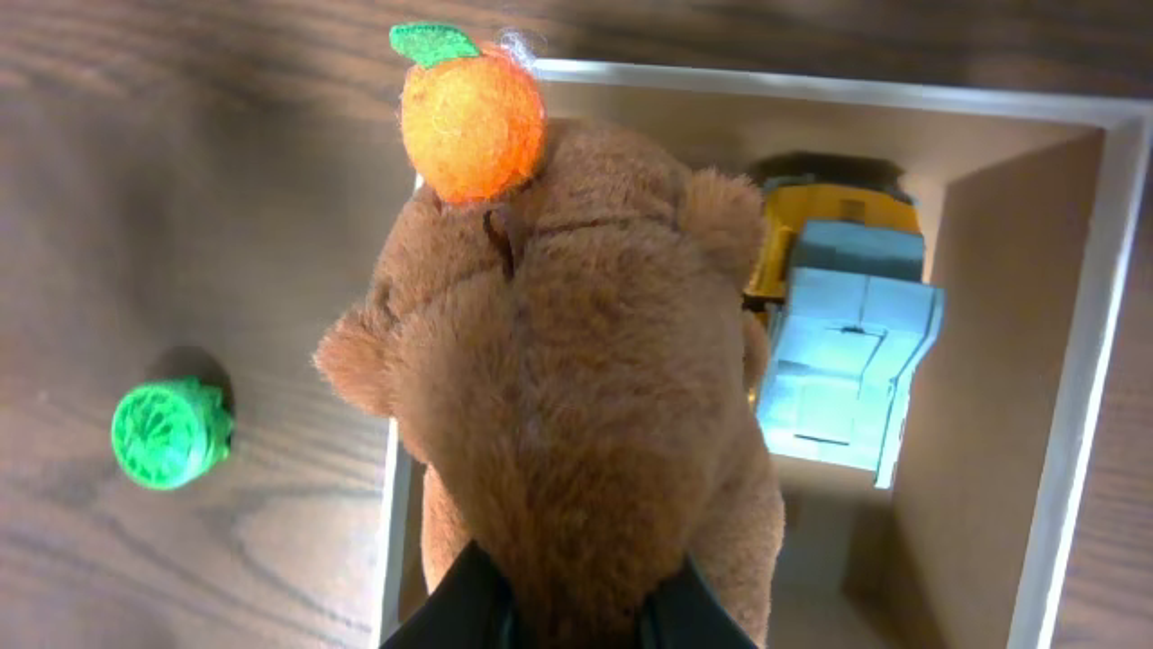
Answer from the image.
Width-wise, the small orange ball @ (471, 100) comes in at 0.8 inches.
